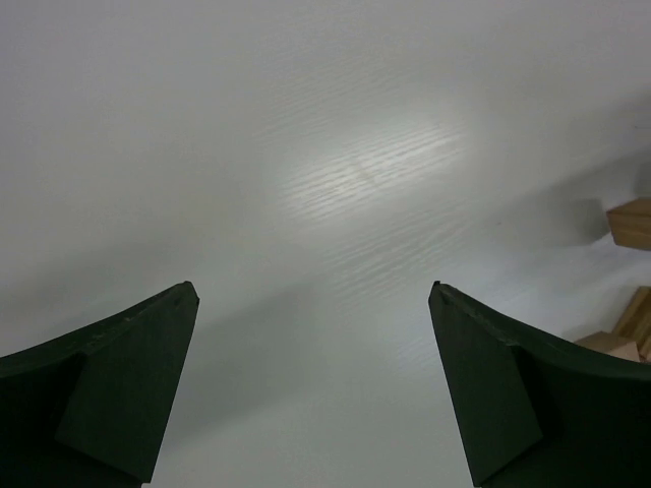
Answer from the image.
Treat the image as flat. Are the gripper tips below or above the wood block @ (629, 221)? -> below
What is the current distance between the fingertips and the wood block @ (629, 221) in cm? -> 27
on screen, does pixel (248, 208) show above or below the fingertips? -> above
